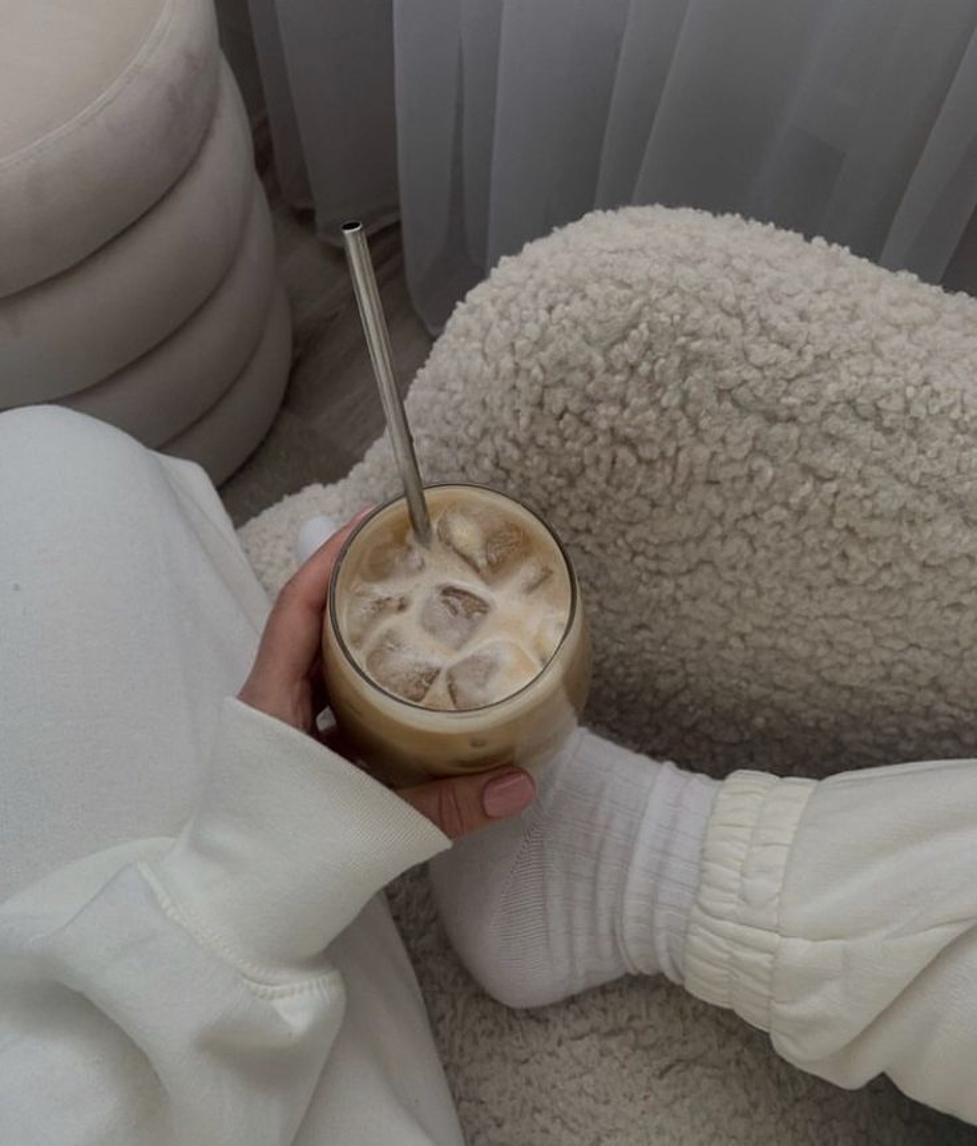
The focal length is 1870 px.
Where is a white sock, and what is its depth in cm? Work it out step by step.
Location: (580, 878)
Endpoints: (468, 968), (705, 777)
Size in the image = sqrt((705 - 468)**2 + (968 - 777)**2) = 304 px
Real size ~ 12.3 cm
Distance = focal length * real size / size in the image = 1870 * 12.3 / 304 = 75.7 cm
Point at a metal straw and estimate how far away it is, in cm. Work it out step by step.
Location: (386, 374)
Endpoints: (351, 222), (426, 544)
Size in the image = sqrt((426 - 351)**2 + (544 - 222)**2) = 331 px
Real size ~ 11.0 cm
Distance = focal length * real size / size in the image = 1870 * 11.0 / 331 = 62.1 cm
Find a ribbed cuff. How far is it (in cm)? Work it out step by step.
Location: (286, 843)
Endpoints: (169, 894), (395, 795)
Size in the image = sqrt((395 - 169)**2 + (894 - 795)**2) = 247 px
Real size ~ 8.3 cm
Distance = focal length * real size / size in the image = 1870 * 8.3 / 247 = 62.8 cm
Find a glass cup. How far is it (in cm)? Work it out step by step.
Location: (440, 729)
Endpoints: (360, 521), (520, 766)
Size in the image = sqrt((520 - 360)**2 + (766 - 521)**2) = 293 px
Real size ~ 9.7 cm
Distance = focal length * real size / size in the image = 1870 * 9.7 / 293 = 61.9 cm
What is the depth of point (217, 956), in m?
0.628
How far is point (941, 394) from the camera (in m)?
0.674
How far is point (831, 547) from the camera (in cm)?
71.7
